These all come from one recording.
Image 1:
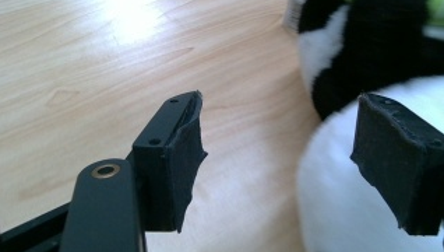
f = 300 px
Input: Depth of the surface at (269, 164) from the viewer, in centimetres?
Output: 20.0 cm
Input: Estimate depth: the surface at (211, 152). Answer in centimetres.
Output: 20.2 cm
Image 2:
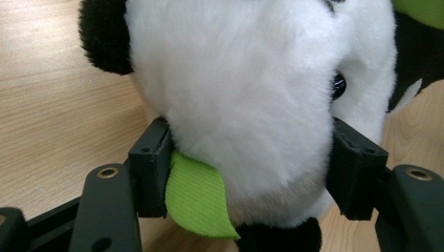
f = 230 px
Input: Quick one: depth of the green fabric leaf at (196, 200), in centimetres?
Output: 8.3 cm
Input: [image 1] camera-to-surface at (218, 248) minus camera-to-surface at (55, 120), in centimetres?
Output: -3.6 cm
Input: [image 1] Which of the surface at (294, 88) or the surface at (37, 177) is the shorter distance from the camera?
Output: the surface at (37, 177)
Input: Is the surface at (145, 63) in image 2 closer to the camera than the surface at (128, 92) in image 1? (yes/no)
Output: yes
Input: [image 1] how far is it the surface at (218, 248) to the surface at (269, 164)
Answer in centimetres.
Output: 6.1 cm
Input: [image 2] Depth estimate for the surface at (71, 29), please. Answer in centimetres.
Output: 16.7 cm
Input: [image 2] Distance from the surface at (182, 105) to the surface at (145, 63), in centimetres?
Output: 2.4 cm
